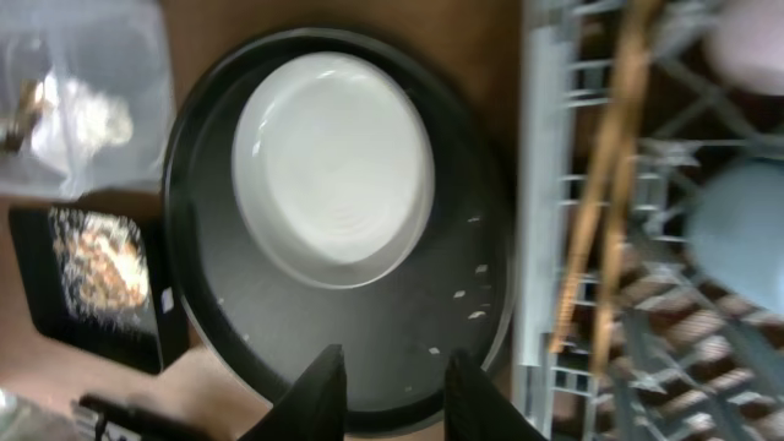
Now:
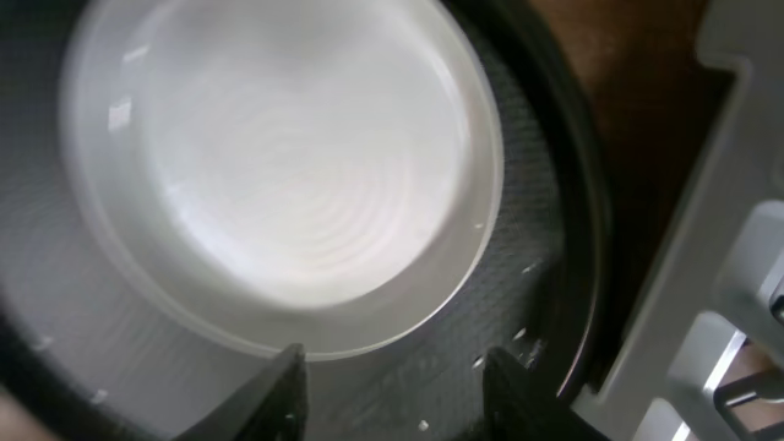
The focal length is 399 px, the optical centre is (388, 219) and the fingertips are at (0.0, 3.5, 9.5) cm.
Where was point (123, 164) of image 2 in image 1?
[256, 176]
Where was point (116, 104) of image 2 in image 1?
[254, 144]
